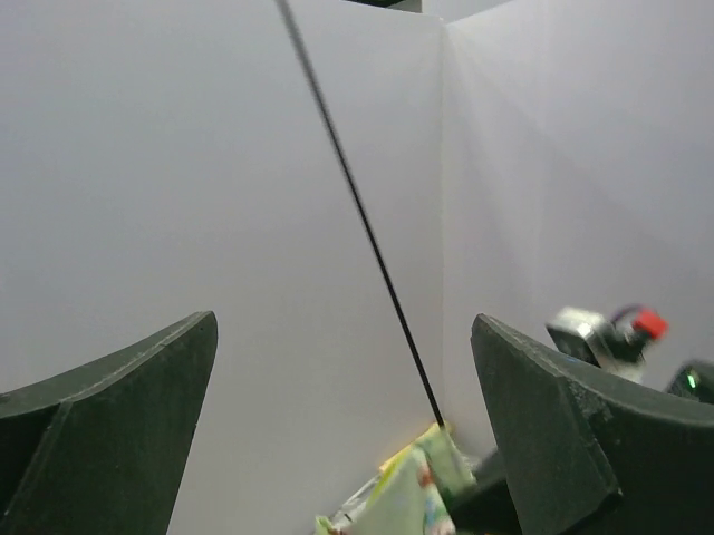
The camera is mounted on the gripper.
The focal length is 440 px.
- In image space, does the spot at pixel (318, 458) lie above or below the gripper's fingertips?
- Below.
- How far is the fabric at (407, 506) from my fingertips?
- Roughly 18.1 centimeters.
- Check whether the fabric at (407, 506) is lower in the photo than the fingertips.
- Yes.
